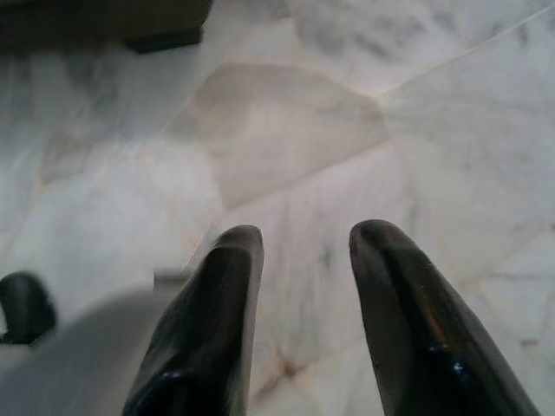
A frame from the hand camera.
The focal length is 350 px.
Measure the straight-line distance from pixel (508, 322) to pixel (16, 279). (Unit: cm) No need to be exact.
Pixel (508, 322) and pixel (16, 279) are 91 centimetres apart.
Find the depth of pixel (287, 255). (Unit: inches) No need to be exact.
The camera sees pixel (287, 255) at a depth of 25 inches.
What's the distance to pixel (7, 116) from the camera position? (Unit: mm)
The distance from the camera to pixel (7, 116) is 615 millimetres.
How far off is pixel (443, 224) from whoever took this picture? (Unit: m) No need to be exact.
From the lens, pixel (443, 224) is about 0.68 metres away.
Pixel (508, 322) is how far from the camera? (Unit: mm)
Pixel (508, 322) lies at roughly 678 millimetres from the camera.
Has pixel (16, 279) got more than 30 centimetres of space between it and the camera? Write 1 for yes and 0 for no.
1
